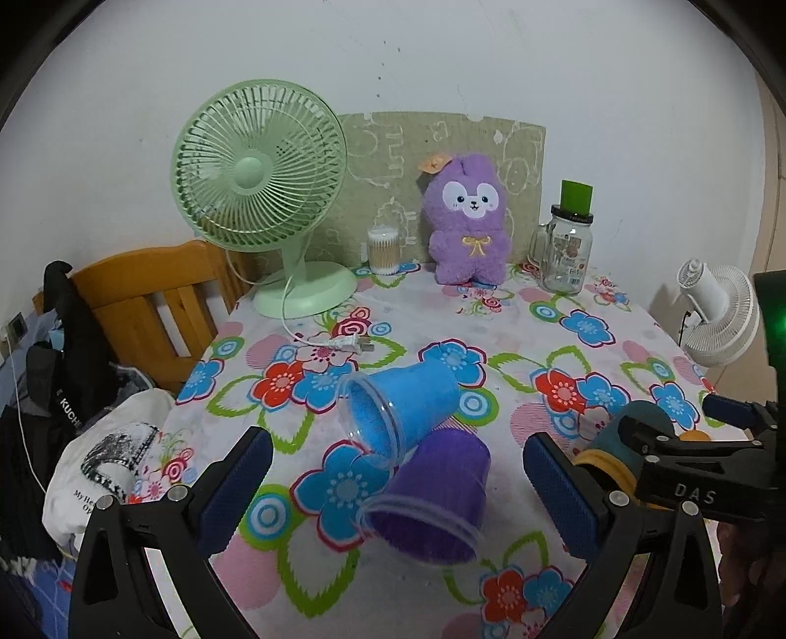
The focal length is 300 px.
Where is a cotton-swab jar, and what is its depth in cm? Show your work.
Position in the image: (383, 238)
Edge pixels: (383, 225), (383, 275)
Size in pixels = 275 - 225 = 50 px
Actual size: about 8.7 cm
Depth = focal length * actual size / size in pixels = 300 * 8.7 / 50 = 52.2 cm
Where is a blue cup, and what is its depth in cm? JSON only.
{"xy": [391, 409], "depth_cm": 19.6}
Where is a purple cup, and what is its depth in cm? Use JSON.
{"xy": [430, 511], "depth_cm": 12.7}
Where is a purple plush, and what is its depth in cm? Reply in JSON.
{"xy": [465, 198], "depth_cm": 42.2}
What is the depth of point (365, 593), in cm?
14.5
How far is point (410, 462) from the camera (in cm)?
17.1
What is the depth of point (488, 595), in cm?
13.8
